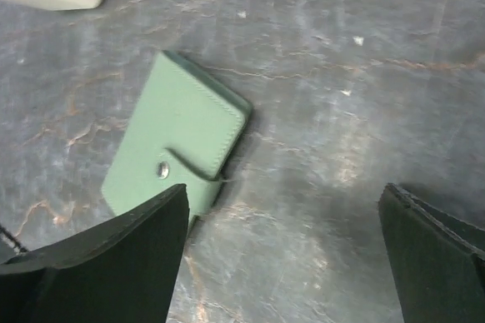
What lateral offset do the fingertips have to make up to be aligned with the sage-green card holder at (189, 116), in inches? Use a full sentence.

Measured left/right from the fingertips, the sage-green card holder at (189, 116) sits 2.1 in to the left.

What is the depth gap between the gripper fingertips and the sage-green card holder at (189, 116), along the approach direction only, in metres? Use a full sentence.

The fingertips would draw even with the sage-green card holder at (189, 116) after a forward move of 0.060 m.

